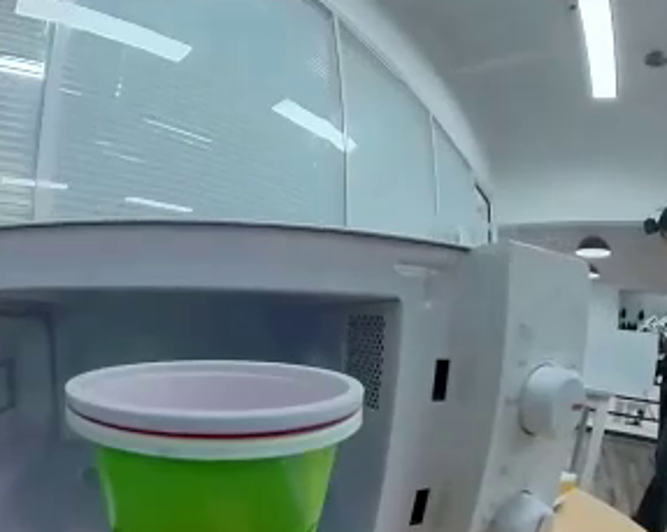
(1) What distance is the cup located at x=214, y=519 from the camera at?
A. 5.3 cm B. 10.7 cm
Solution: A
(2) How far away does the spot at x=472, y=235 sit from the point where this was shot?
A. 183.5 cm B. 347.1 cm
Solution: B
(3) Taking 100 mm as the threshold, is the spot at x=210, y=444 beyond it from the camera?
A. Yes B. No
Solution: B
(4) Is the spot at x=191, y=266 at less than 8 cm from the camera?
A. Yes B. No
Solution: B
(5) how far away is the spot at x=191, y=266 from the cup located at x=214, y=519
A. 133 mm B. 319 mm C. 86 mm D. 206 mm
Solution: A
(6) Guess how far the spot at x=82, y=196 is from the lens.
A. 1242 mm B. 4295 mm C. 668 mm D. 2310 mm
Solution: C
